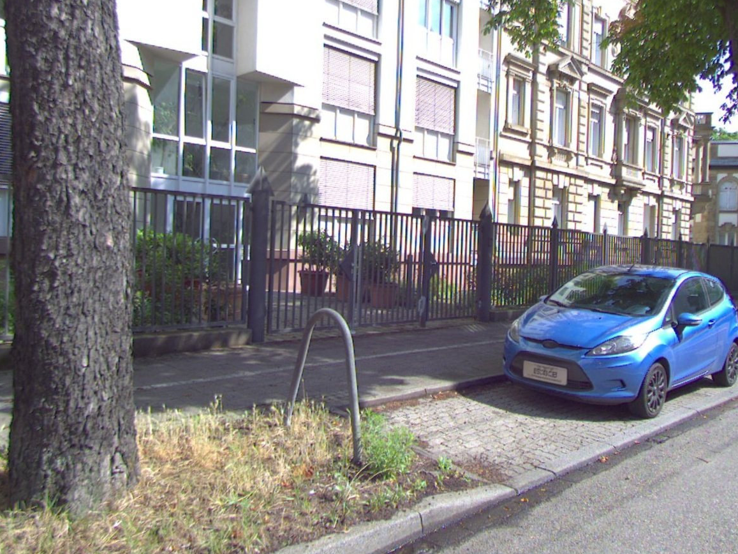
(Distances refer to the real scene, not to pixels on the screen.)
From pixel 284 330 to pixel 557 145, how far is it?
19100 millimetres

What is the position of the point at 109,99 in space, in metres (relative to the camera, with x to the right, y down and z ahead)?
(-1.30, -0.86, 3.16)

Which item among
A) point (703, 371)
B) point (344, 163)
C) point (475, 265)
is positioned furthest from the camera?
point (344, 163)

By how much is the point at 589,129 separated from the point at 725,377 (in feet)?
69.4

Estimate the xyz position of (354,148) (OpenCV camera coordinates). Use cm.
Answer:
(-39, -351, 1783)

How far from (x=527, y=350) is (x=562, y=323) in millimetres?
460

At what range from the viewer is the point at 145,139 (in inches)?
550

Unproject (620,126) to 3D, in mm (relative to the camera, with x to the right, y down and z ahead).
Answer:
(11585, -6698, 29065)

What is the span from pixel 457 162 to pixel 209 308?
14.1 metres

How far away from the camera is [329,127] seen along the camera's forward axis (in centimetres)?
1743

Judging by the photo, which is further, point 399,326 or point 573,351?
point 399,326

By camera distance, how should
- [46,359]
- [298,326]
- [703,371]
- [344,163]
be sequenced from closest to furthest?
[46,359]
[703,371]
[298,326]
[344,163]

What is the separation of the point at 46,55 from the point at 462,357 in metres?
6.46

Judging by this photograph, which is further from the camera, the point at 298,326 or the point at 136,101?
the point at 298,326

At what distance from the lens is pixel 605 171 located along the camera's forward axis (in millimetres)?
28490

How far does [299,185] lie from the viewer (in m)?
16.6

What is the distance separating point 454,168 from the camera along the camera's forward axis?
20969 mm

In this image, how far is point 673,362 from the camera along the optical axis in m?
6.67

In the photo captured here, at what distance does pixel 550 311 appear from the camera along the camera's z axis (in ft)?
23.5

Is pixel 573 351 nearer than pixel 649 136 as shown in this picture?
Yes

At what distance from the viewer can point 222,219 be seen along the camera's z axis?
8476 millimetres

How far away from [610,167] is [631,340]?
966 inches

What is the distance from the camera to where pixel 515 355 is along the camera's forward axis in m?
6.87
